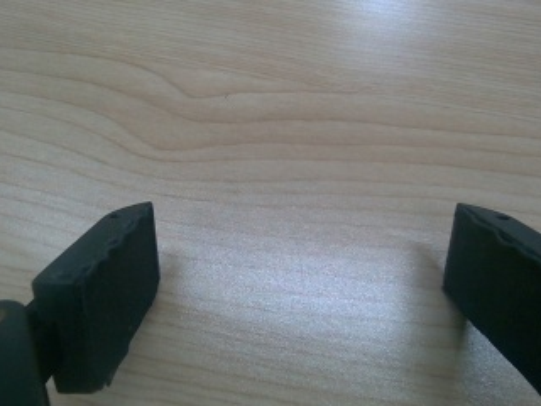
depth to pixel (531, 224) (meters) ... 0.12
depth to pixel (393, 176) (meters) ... 0.12
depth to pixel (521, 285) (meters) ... 0.07
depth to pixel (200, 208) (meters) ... 0.12
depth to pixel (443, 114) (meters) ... 0.13
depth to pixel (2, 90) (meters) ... 0.14
